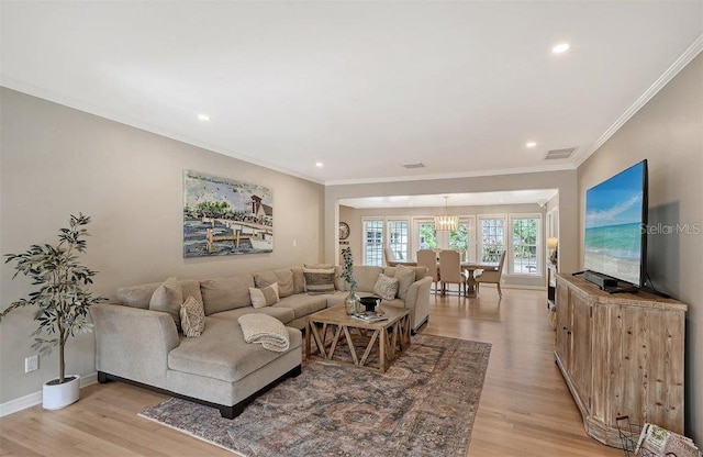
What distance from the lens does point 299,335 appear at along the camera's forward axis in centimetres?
312

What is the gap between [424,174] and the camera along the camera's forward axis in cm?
583

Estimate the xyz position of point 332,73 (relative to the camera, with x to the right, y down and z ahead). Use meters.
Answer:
(-0.14, -1.10, 2.29)

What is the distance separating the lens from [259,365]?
2.62 metres

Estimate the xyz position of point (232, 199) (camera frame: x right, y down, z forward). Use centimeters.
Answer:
(-167, -41, 454)

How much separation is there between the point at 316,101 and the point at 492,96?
146cm

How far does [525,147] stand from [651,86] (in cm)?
170

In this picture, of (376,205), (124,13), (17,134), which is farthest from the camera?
(376,205)

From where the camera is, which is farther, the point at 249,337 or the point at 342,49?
the point at 249,337

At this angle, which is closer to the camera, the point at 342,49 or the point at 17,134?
the point at 342,49

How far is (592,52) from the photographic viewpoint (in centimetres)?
201

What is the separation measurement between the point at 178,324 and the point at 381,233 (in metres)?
8.17

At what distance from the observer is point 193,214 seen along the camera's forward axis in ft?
13.0

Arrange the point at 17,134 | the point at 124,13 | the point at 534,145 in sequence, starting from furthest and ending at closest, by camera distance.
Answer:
the point at 534,145
the point at 17,134
the point at 124,13

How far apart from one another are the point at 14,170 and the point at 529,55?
3.81m

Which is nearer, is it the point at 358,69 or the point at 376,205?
the point at 358,69

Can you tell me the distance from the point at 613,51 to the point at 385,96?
150cm

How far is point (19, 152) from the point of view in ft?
8.27

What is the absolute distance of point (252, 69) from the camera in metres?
2.26

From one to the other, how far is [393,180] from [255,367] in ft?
14.6

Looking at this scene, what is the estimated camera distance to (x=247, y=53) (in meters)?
2.05

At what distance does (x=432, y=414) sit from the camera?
243 cm

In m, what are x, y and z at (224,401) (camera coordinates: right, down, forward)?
(-0.93, 1.26, 2.37)
